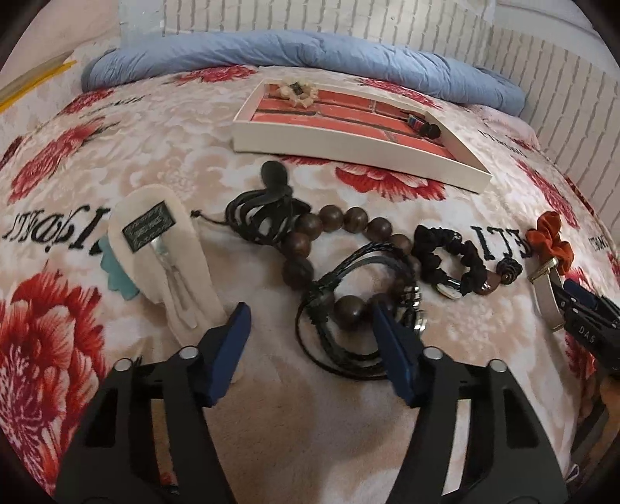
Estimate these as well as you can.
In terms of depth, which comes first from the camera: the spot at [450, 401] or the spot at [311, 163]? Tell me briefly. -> Pretty sure it's the spot at [450, 401].
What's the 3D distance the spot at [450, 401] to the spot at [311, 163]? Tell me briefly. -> Roughly 230 mm.
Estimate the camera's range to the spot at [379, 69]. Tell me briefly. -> I'd estimate 657 mm.
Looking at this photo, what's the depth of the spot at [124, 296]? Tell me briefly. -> Looks like 114 mm.
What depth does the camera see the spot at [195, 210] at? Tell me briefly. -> I'd estimate 172 mm.
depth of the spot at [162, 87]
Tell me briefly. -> The depth is 447 mm.
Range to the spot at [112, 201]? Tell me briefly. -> Roughly 164 mm from the viewpoint.
